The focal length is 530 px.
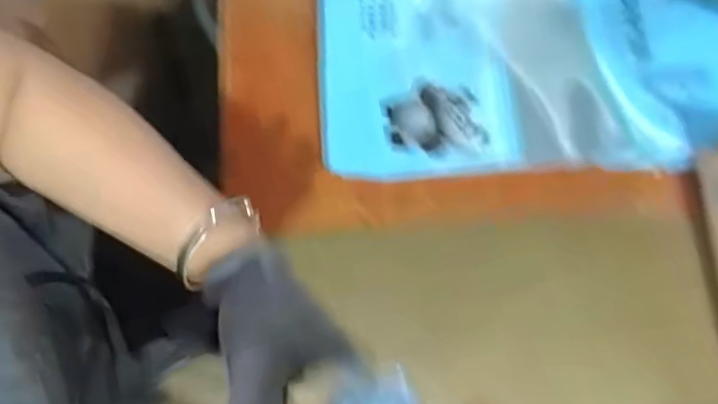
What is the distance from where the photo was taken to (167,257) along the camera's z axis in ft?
1.037

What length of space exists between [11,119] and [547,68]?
1.537 feet

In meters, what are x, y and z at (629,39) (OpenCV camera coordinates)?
(0.252, -0.154, 0.534)

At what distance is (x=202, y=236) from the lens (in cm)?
29.1

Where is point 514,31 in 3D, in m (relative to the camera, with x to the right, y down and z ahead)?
(0.150, -0.168, 0.539)

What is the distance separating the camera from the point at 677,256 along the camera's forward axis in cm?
53.3

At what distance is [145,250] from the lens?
316 millimetres

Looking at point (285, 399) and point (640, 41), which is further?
point (640, 41)

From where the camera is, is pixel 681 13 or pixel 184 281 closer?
pixel 184 281

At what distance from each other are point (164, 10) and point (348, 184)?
430 millimetres

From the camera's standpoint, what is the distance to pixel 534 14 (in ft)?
1.762

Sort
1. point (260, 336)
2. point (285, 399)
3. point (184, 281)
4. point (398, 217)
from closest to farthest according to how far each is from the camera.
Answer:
1. point (285, 399)
2. point (260, 336)
3. point (184, 281)
4. point (398, 217)

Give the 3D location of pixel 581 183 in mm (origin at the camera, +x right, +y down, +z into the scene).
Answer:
(203, -17, 520)

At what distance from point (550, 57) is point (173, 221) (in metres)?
0.407

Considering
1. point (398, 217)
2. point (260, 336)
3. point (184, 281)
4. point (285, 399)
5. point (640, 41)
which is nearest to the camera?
point (285, 399)

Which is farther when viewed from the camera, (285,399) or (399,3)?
(399,3)

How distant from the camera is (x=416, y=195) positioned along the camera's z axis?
48.0cm

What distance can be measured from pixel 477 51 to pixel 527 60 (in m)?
0.052

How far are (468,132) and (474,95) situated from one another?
39 mm

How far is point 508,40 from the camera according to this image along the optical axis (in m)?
0.540

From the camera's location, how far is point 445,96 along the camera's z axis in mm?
497

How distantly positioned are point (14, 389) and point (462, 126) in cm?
39.9

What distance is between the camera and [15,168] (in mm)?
295
